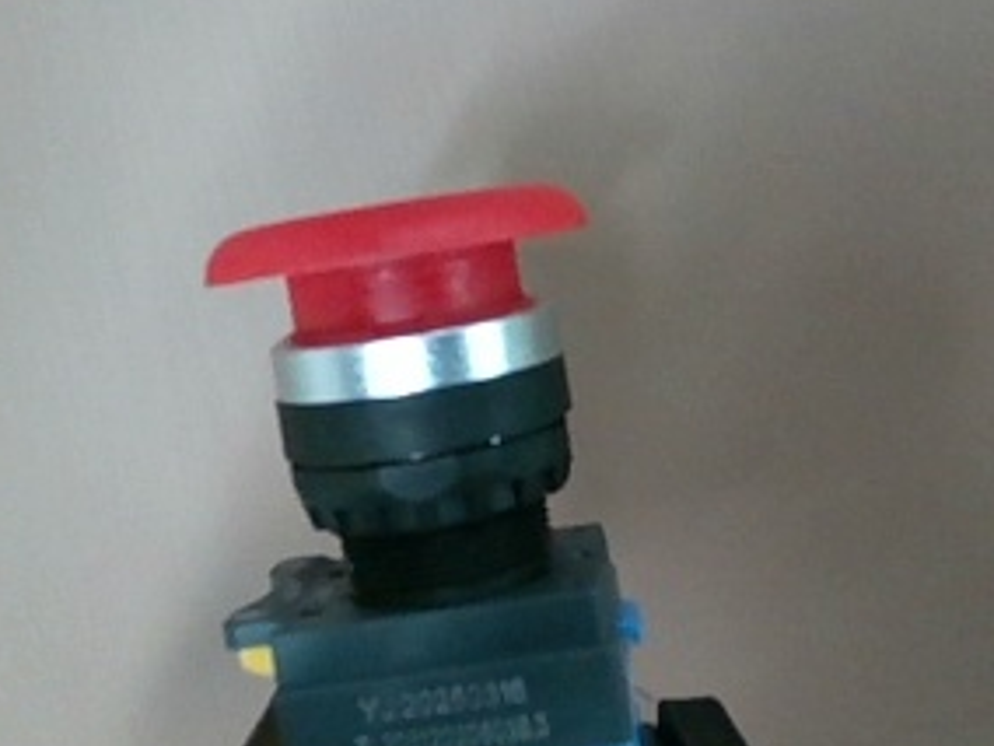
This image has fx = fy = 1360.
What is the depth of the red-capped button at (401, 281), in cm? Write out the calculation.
Actual size ≈ 1.2 cm
Endpoints: (390, 206), (409, 330)
Size in pixels = sqrt((409 - 390)^2 + (330 - 206)^2) = 125 px
Distance = focal length * actual size / size in pixels = 1360 * 1.2 / 125 = 13.1 cm
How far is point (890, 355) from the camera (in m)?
0.228
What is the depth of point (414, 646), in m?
0.126
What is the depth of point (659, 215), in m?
0.223
